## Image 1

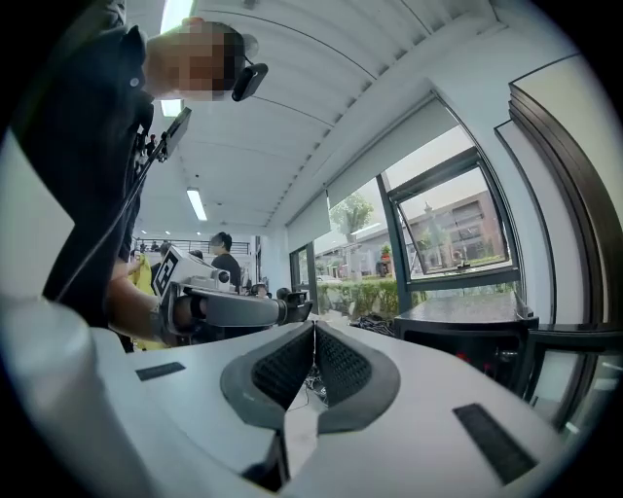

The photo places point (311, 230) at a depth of 243 cm.
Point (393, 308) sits 127 cm from the camera.
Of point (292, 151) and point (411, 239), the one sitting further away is point (292, 151).
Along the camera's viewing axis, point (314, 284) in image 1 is 248 cm out.
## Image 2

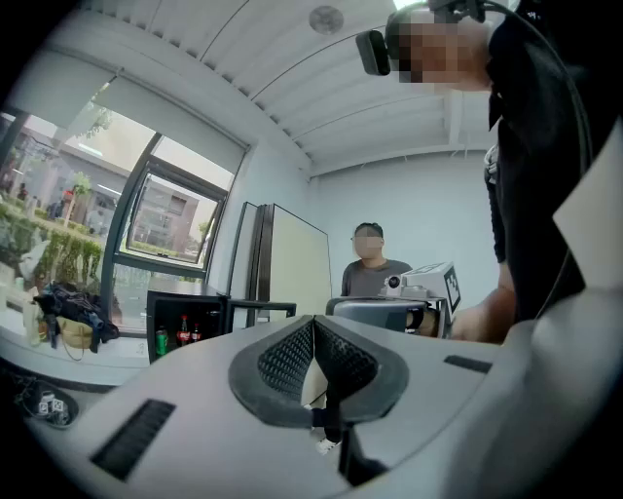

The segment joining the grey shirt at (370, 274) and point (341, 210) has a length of 122 cm.
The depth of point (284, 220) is 132 cm.
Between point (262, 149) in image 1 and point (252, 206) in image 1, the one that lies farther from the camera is point (252, 206) in image 1.
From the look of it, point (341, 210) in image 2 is 191 cm from the camera.
